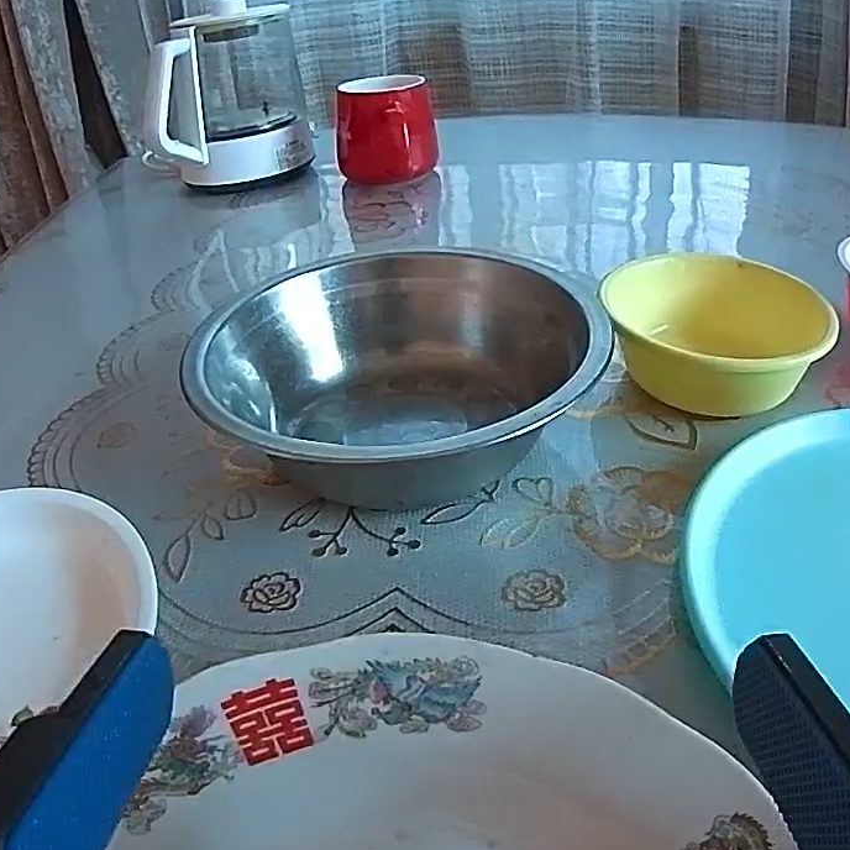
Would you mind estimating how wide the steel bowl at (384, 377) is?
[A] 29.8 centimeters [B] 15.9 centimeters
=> B
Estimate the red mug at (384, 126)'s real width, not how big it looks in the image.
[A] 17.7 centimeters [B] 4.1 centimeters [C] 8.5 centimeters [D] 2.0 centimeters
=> C
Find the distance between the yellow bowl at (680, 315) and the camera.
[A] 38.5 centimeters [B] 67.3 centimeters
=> A
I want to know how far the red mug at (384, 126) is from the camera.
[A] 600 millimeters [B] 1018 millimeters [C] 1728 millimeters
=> A
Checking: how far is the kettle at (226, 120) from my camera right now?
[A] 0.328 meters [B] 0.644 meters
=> B
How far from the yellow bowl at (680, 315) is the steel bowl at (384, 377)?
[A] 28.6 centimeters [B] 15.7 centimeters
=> B
